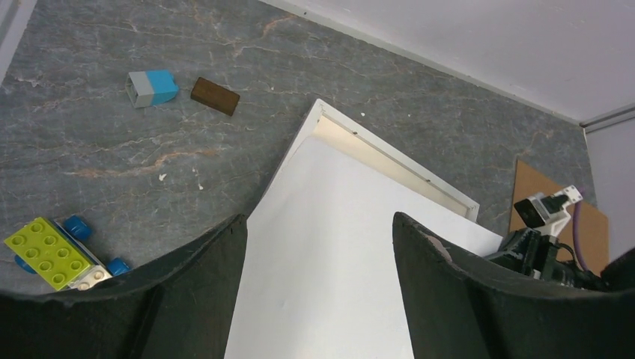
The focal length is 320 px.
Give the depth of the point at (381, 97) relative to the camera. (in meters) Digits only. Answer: 0.574
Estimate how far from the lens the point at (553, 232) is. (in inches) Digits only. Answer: 15.7
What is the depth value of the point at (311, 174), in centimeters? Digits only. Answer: 44.1
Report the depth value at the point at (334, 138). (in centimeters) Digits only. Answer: 49.9
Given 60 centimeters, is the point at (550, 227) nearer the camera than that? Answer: Yes.
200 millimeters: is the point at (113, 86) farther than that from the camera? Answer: Yes.
